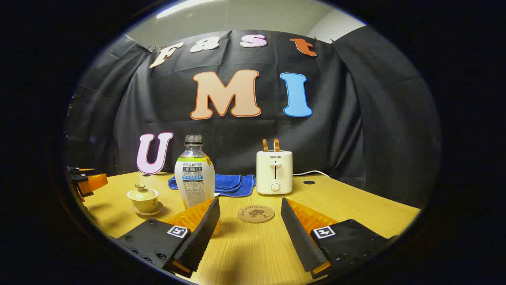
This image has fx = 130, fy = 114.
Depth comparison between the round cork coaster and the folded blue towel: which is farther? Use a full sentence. In terms of distance to the camera, between the round cork coaster and the folded blue towel the larger belongs to the folded blue towel.
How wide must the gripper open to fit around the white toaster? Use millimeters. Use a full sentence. The breadth of the white toaster is about 124 mm.
